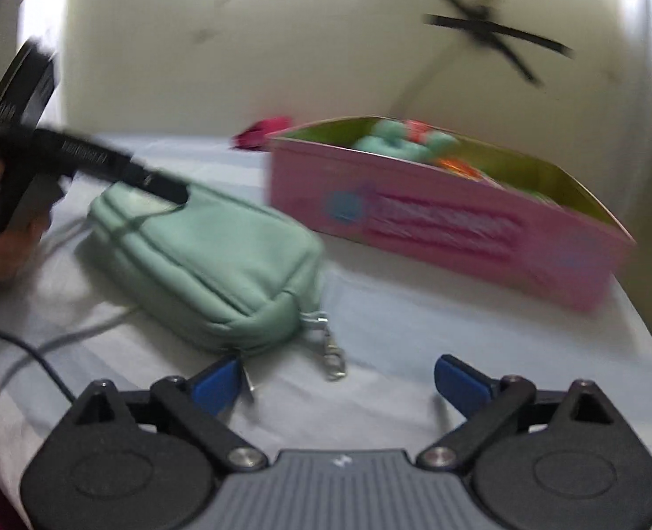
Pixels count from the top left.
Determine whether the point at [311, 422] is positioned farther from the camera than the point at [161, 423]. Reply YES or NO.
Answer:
YES
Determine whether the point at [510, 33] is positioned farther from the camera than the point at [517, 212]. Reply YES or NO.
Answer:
YES
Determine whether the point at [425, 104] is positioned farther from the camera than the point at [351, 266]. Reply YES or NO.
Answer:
YES
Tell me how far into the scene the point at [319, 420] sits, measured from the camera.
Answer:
11.7 cm
